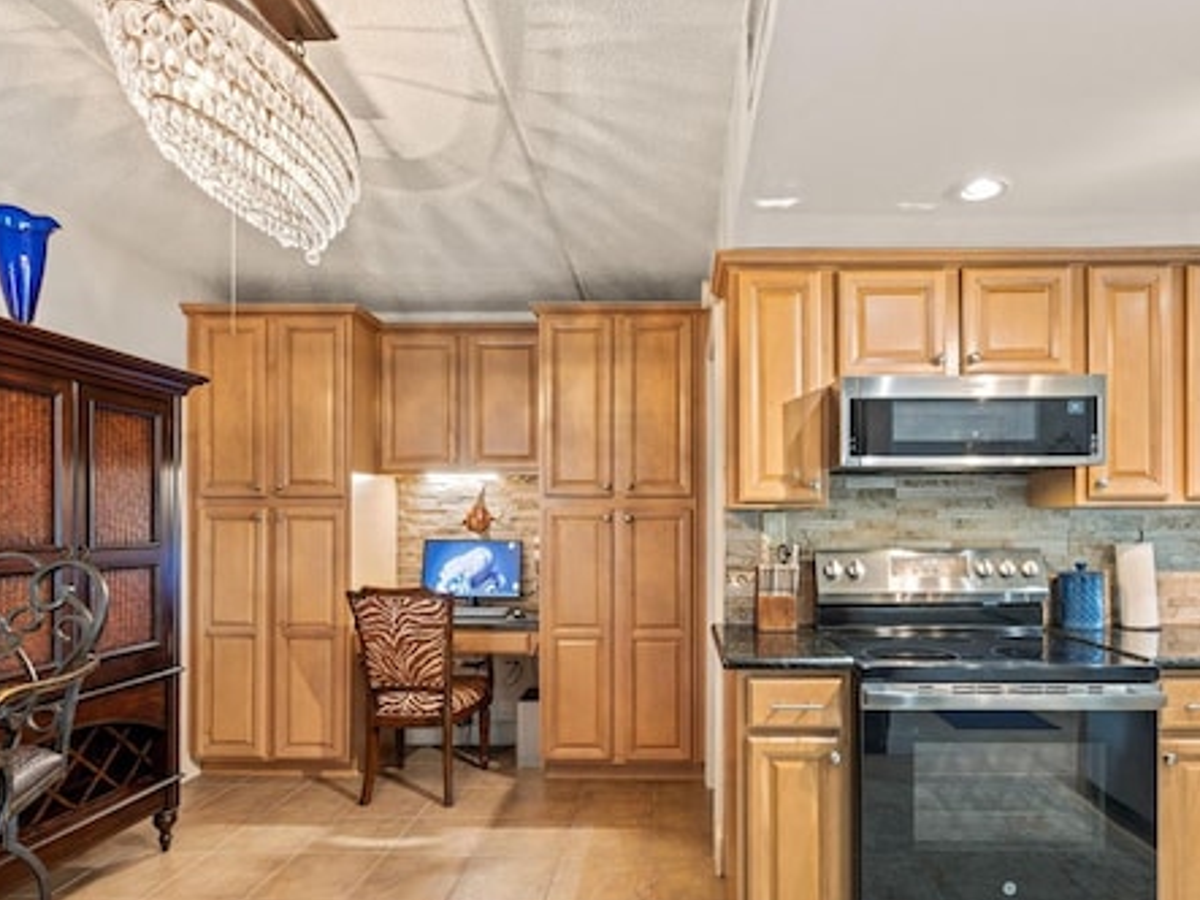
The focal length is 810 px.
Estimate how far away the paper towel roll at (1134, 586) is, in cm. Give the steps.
Edge pixels: (1132, 542), (1139, 631)
Physical size ≈ 29.7 cm
Size in the image = √((1139 − 1132)² + (631 − 542)²) = 89 px
Distance from the camera = focal length × physical size ÷ size in the image = 810 × 29.7 ÷ 89 = 270.3 cm
